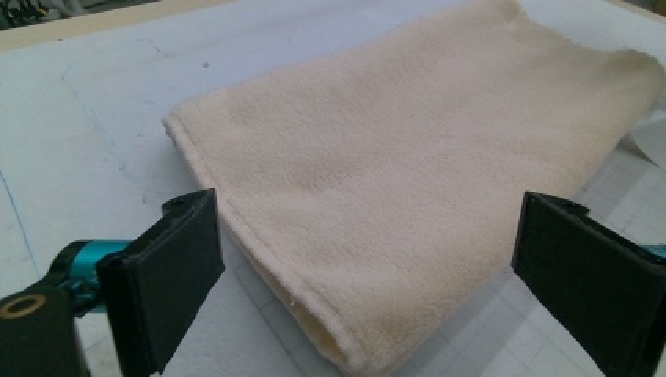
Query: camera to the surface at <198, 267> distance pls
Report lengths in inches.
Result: 3.3
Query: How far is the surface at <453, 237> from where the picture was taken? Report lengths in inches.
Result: 6.0
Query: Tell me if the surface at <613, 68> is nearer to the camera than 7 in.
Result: No
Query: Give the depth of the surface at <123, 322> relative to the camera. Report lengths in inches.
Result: 2.4
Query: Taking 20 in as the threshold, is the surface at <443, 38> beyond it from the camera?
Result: No
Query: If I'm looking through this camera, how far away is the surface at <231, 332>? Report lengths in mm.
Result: 149
